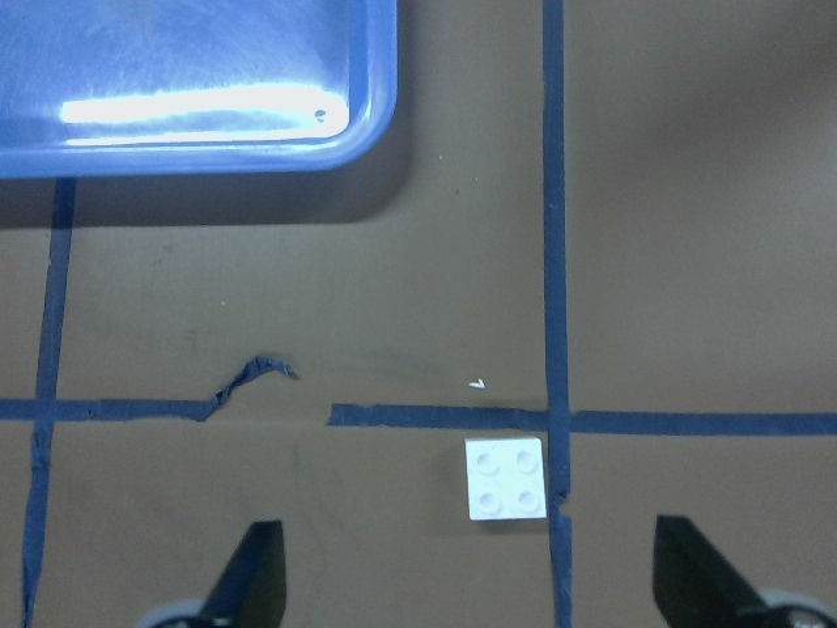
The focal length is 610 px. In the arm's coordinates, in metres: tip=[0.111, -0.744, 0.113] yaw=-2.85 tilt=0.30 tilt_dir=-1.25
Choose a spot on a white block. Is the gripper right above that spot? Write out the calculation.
White block: pixel (504, 467)
Spot straight below the gripper: (453, 492)
Error right in the picture ≈ 0.020 m
Error up in the picture ≈ 0.012 m
Picture right, in the arm's axes = (cos(yaw), sin(yaw)) = (cos(-2.85), sin(-2.85)) = (-0.958, -0.287)
Picture up, in the arm's axes = (-sin(yaw), cos(yaw)) = (0.287, -0.958)
Move = error right × picture right + error up × picture up = 0.020 × (-0.958, -0.287) + 0.012 × (0.287, -0.958) = (-0.016, -0.017) m
Goal = tip + move = (0.111, -0.744) + (-0.016, -0.017) = (0.095, -0.761) m
Distance to move = √((-0.016)² + (-0.017)²) = 0.023 m
Lined up (within 0.02 m)? 0.023 ≥ 0.02, so no
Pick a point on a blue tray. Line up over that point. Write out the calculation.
Blue tray: pixel (118, 85)
Spot straight below the gripper: (453, 492)
Error right in the picture ≈ -0.161 m
Error up in the picture ≈ 0.201 m
Picture right, in the arm's axes = (cos(yaw), sin(yaw)) = (cos(-2.85), sin(-2.85)) = (-0.958, -0.287)
Picture up, in the arm's axes = (-sin(yaw), cos(yaw)) = (0.287, -0.958)
Move = error right × picture right + error up × picture up = -0.161 × (-0.958, -0.287) + 0.201 × (0.287, -0.958) = (0.212, -0.146) m
Goal = tip + move = (0.111, -0.744) + (0.212, -0.146) = (0.323, -0.890) m
Distance to move = √(0.212² + (-0.146)²) = 0.257 m
Already lined up (within 0.02 m)? 0.257 ≥ 0.02, so no
